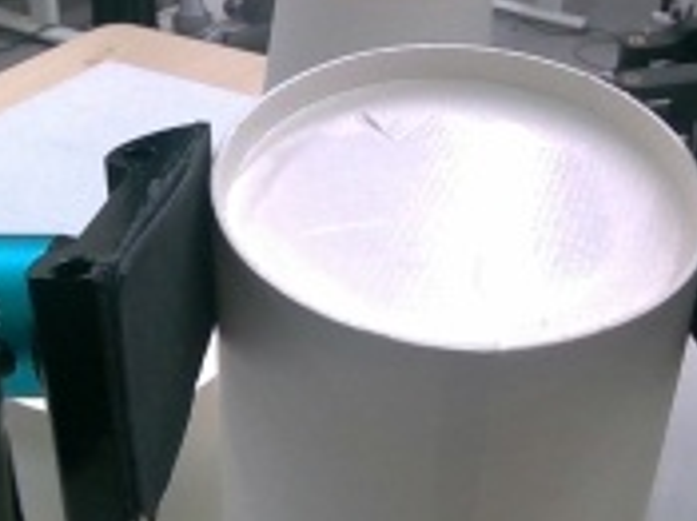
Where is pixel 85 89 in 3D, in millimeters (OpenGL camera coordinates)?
(-181, 119, -593)

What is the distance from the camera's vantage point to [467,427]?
0.07 m

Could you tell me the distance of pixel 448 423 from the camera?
0.246 ft

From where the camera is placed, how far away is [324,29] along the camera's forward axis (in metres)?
0.21

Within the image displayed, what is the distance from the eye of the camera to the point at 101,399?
0.07 meters

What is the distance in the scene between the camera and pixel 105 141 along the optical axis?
535 mm

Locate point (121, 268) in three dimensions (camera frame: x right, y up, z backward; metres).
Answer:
(-0.018, -0.001, -0.071)

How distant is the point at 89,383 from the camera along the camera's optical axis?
0.07 m

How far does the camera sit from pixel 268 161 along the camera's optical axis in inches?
3.67

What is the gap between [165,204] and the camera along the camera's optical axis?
0.08m

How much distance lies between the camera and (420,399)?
7.4cm

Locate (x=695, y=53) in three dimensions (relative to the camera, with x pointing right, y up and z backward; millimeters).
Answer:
(107, 64, -258)
